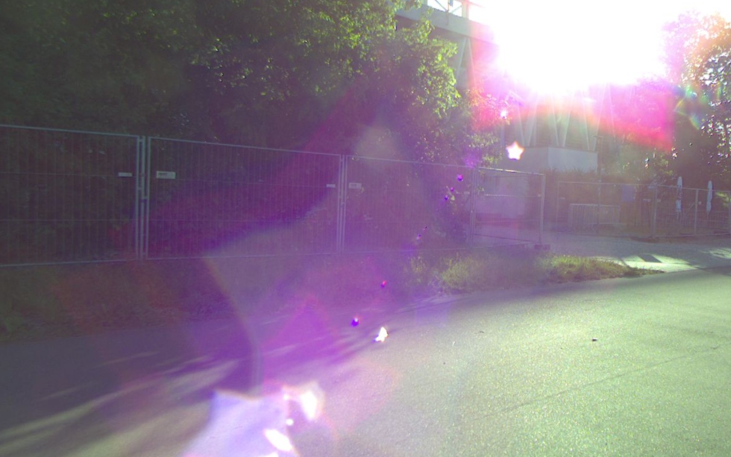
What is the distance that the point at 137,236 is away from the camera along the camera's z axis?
1092cm

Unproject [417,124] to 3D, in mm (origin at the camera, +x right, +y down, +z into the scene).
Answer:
(1165, -2218, 13130)

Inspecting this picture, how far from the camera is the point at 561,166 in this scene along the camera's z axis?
29.4 meters

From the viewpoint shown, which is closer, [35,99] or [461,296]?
[461,296]

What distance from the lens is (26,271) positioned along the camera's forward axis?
794 centimetres

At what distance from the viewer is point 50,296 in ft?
22.0

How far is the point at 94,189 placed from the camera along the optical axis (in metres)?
10.9

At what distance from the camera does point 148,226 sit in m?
10.6

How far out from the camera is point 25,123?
9.67 m

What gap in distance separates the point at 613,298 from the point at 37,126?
8100 mm

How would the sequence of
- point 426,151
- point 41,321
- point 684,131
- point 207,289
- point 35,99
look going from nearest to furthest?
point 41,321, point 207,289, point 35,99, point 426,151, point 684,131

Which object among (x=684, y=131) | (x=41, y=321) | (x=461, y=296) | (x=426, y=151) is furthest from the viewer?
(x=684, y=131)

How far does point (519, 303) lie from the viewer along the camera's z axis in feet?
24.7

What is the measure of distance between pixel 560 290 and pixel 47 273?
6.90 meters

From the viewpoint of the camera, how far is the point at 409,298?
777 cm

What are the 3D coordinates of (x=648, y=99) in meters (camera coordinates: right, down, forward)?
(25.60, -11.21, 51.43)

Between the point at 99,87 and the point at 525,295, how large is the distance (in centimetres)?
720

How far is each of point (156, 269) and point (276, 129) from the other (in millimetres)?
4664

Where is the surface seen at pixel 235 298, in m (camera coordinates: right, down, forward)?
(-1.47, 0.77, 7.13)

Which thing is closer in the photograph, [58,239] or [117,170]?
[58,239]

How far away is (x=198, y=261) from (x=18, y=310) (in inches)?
146

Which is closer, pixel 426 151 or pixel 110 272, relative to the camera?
pixel 110 272

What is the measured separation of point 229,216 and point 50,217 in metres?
2.86
